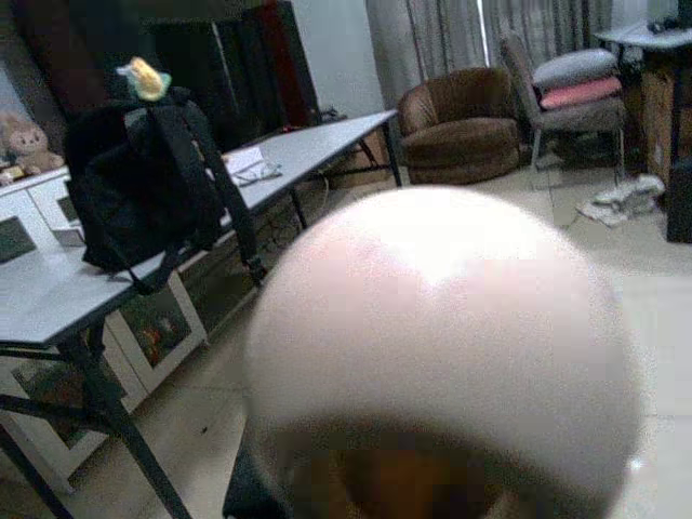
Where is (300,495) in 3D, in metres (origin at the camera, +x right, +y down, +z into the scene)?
(-0.008, 0.041, 0.076)

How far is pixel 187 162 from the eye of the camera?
0.70 m

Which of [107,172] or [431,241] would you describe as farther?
[107,172]

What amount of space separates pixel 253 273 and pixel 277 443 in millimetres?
780

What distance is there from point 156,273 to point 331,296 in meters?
0.69

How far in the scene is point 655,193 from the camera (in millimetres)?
1623

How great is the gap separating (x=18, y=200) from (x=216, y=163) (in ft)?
2.45

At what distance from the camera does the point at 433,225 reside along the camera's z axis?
114 mm

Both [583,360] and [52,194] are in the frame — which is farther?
[52,194]

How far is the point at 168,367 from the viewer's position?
1478mm

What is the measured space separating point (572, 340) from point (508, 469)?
49mm

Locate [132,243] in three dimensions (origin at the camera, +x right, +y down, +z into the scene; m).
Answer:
(-0.372, -0.029, 0.759)

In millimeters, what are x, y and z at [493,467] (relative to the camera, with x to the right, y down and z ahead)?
(19, 27, 58)

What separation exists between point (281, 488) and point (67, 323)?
0.66 m

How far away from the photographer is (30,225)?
1.16m

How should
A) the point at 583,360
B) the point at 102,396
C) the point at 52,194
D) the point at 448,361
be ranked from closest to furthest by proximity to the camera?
the point at 448,361
the point at 583,360
the point at 102,396
the point at 52,194

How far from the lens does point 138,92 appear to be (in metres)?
0.69

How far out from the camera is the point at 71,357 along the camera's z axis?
0.65 metres

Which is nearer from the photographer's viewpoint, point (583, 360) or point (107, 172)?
point (583, 360)

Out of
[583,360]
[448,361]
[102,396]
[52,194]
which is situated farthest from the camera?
[52,194]

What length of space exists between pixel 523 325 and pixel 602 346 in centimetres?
4.7

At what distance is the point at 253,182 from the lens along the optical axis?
1146 mm

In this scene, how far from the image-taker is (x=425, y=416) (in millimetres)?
56
